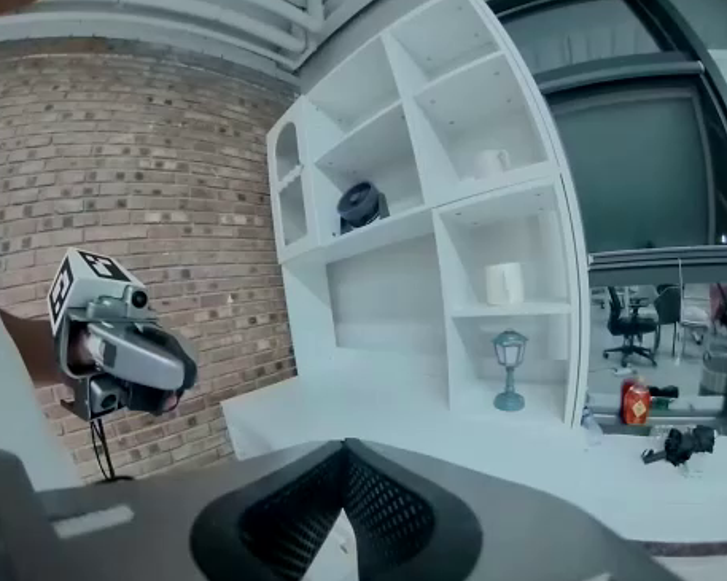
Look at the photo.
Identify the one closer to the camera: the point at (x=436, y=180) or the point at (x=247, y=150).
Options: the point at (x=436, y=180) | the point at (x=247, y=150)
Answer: the point at (x=436, y=180)
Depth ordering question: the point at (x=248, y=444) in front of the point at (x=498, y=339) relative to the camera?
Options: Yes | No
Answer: No
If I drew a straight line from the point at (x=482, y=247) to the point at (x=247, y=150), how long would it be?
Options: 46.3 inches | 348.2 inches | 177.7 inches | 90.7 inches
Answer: 46.3 inches
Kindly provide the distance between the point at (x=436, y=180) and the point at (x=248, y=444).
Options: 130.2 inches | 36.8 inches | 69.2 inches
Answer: 36.8 inches
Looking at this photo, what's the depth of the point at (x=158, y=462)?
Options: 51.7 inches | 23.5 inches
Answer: 23.5 inches
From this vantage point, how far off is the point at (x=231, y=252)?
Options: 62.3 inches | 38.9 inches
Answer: 38.9 inches
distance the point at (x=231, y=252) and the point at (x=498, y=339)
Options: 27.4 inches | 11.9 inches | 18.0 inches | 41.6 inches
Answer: 41.6 inches
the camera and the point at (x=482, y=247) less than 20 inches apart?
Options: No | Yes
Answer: No
